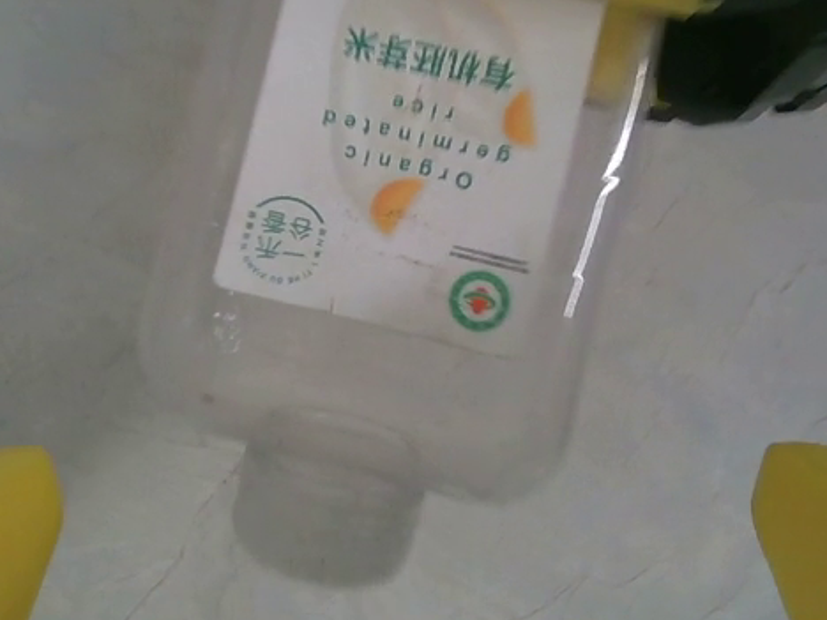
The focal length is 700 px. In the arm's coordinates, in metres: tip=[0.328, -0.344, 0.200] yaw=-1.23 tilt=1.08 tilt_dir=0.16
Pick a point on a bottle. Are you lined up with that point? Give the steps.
Bottle: at (396, 364)
Spot straight below the gripper: (237, 606)
Error right in the image ≈ 0.007 m
Error up in the image ≈ 0.027 m
Image right, in the arm's axes = (cos(yaw), sin(yaw)) = (cos(-1.23), sin(-1.23)) = (0.334, -0.942)
Image up, in the arm's axes = (-sin(yaw), cos(yaw)) = (0.942, 0.334)
Move = error right × image right + error up × image up = 0.007 × (0.334, -0.942) + 0.027 × (0.942, 0.334) = (0.028, 0.002) m
New position = tip + move = (0.328, -0.344) + (0.028, 0.002) = (0.356, -0.342) m
Distance to move = √(0.028² + 0.002²) = 0.028 m
Lined up (within 0.02 m)? 0.028 ≥ 0.02, so no
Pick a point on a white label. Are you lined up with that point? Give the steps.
White label: at (403, 170)
Spot straight below the gripper: (237, 606)
Error right in the image ≈ 0.001 m
Error up in the image ≈ 0.056 m
Image right, in the arm's axes = (cos(yaw), sin(yaw)) = (cos(-1.23), sin(-1.23)) = (0.334, -0.942)
Image up, in the arm's axes = (-sin(yaw), cos(yaw)) = (0.942, 0.334)
Move = error right × image right + error up × image up = 0.001 × (0.334, -0.942) + 0.056 × (0.942, 0.334) = (0.053, 0.018) m
New position = tip + move = (0.328, -0.344) + (0.053, 0.018) = (0.381, -0.326) m
Distance to move = √(0.053² + 0.018²) = 0.056 m
Lined up (within 0.02 m)? 0.056 ≥ 0.02, so no
